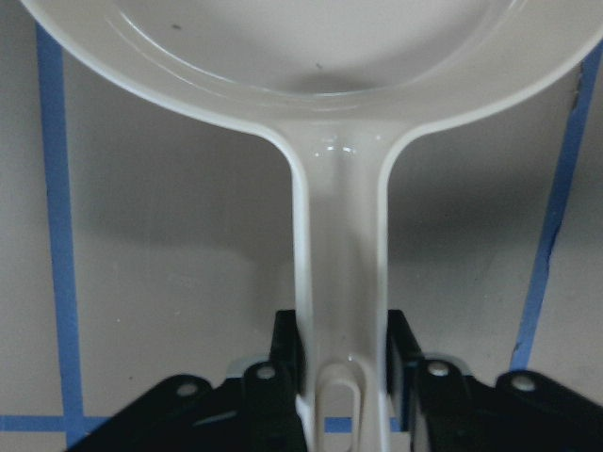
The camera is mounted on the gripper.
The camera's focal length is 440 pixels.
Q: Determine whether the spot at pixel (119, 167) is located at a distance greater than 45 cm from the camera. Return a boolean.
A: False
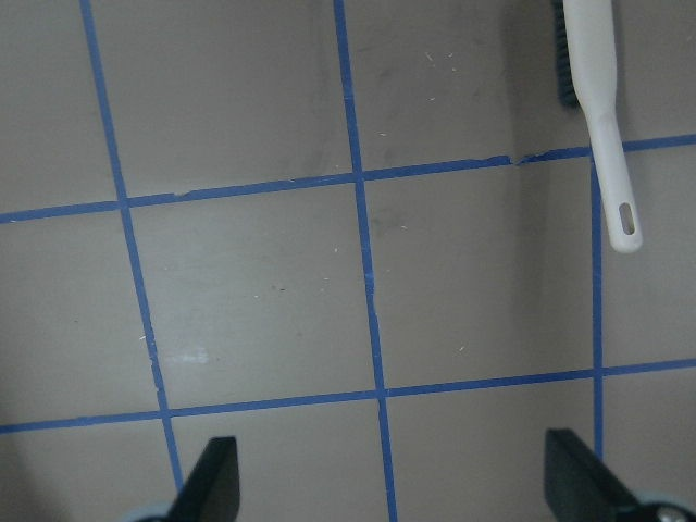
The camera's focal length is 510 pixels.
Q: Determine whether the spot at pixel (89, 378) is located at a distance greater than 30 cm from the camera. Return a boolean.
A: True
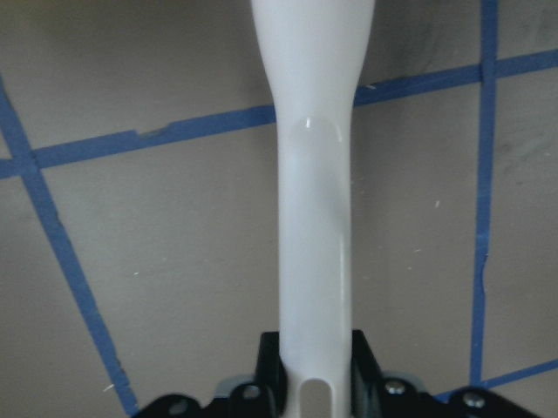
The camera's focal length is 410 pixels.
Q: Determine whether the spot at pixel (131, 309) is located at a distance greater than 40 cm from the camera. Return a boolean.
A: False
